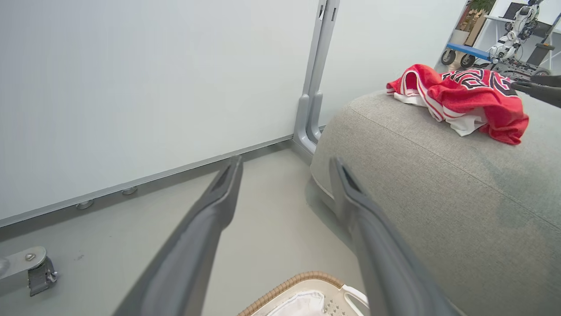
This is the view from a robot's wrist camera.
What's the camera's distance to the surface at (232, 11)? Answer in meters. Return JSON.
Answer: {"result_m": 0.438}
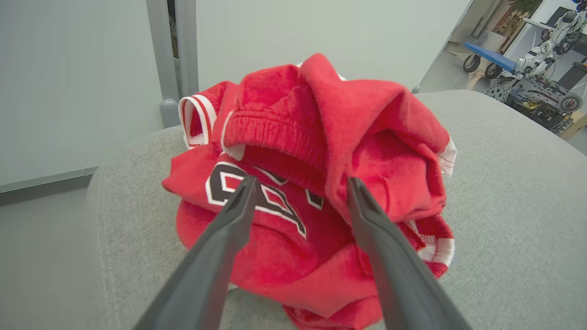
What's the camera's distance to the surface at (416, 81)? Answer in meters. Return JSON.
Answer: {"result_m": 0.899}
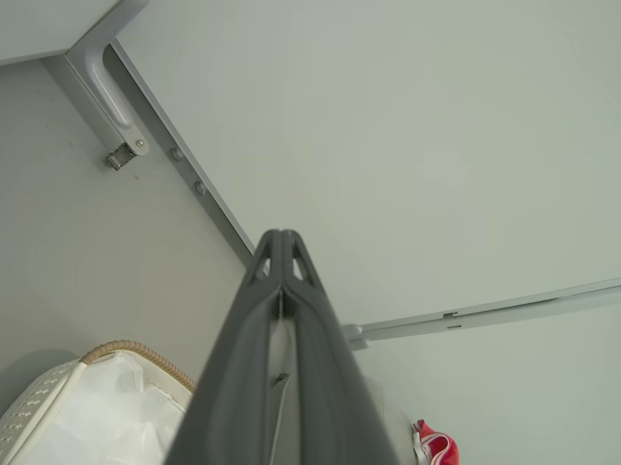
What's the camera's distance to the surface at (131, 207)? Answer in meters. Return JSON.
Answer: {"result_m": 0.557}
